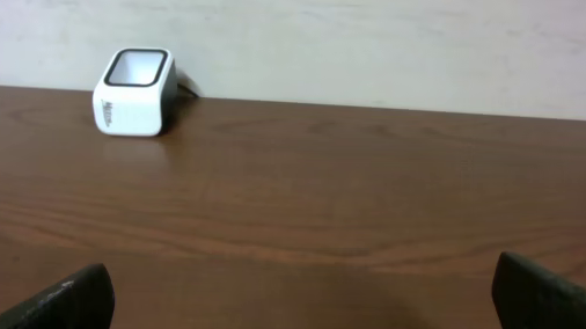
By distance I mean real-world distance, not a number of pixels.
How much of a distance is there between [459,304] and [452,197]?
144 millimetres

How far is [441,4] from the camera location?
1.689 feet

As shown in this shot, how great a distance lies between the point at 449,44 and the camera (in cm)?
54.2

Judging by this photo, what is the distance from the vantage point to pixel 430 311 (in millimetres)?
285

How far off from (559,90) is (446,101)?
16.7 cm

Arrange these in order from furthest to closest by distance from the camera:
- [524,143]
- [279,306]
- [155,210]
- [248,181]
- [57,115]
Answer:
1. [57,115]
2. [524,143]
3. [248,181]
4. [155,210]
5. [279,306]

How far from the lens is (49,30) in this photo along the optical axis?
1.918 ft

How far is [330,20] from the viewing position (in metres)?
0.539

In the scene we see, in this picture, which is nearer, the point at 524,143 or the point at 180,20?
the point at 524,143

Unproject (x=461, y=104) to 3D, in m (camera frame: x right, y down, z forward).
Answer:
(0.267, -0.095, 0.589)

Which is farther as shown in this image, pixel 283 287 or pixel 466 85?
pixel 466 85

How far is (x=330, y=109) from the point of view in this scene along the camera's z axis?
593 millimetres

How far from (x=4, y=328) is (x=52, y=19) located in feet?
2.145

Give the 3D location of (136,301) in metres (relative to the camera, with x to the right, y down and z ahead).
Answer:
(-0.118, 0.104, 0.285)

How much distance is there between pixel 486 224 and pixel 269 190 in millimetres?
223

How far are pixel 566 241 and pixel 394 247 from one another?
167mm

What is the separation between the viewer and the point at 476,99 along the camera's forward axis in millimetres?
583

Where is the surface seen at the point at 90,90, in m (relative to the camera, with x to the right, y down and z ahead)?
(-0.344, -0.125, 0.635)

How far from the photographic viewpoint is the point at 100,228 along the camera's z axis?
0.352 metres

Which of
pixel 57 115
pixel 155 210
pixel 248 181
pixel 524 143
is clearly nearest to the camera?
pixel 155 210

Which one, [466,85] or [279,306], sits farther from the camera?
[466,85]

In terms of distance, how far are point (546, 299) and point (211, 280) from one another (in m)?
0.264

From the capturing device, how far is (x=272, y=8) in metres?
0.539
